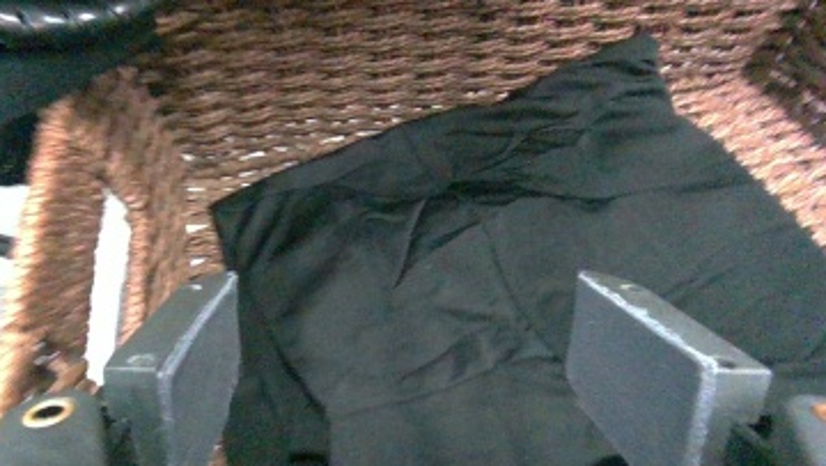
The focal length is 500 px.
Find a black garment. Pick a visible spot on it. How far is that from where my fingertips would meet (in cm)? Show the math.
Where the fingertips would meet: at (396, 304), depth ≈ 11.2 cm
Black garment: at (409, 246), depth ≈ 24.7 cm
Ahead = object depth − fingertip depth = 24.7 − 11.2 = 13.5 cm
Right of the fingertips ≈ 1.7 cm
Down from the fingertips ≈ -2.0 cm
Distance = √(ahead² + right² + down²) = √(13.5² + 1.7² + (-2.0)²) = 13.8 cm
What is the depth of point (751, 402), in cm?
6.7
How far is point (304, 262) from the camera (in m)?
0.247
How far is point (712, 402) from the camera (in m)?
0.067
